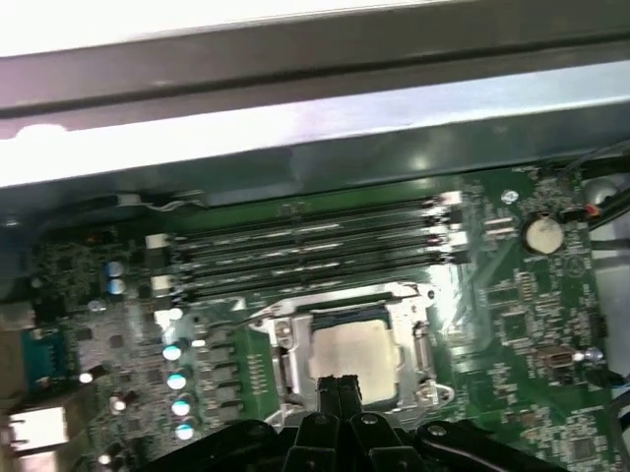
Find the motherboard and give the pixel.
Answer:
(522, 325)

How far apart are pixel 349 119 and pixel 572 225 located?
0.21 m

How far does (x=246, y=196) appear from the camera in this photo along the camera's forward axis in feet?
0.65

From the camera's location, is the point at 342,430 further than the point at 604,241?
No

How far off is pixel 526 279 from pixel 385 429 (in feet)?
0.49

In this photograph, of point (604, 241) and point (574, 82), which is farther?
point (604, 241)

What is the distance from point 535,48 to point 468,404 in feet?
0.66

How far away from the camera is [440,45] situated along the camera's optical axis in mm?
59

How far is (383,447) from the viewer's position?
9.6 cm

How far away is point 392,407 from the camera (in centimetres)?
20.5

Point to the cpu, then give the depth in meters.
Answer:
[356, 352], 0.202 meters

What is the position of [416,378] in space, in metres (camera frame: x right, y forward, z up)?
(0.055, 0.206, -0.073)

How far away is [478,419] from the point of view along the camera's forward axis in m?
0.21

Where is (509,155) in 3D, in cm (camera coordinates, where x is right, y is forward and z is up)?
(9.3, 18.4, 4.0)

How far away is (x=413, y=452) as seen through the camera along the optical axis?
9.4 cm

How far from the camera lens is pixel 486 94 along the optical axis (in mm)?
61

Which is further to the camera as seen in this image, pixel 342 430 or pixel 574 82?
pixel 342 430

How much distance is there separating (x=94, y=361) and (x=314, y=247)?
0.13 m

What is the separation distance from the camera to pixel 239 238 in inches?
8.11
